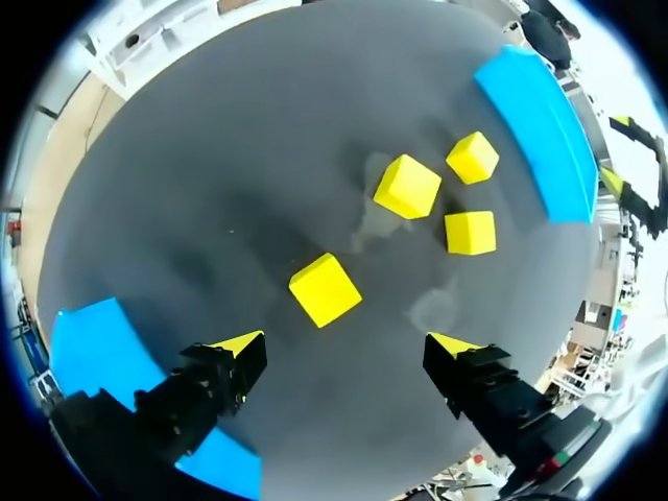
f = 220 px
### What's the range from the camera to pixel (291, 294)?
14.5 centimetres

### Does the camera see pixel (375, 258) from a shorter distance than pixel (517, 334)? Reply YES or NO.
YES

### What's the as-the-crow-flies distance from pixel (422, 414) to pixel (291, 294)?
18.9 centimetres

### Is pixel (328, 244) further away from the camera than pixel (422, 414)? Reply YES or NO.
NO

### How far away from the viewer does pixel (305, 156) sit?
14.1 centimetres

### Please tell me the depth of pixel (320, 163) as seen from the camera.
14.3 centimetres

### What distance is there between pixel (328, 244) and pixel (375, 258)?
3.5 centimetres

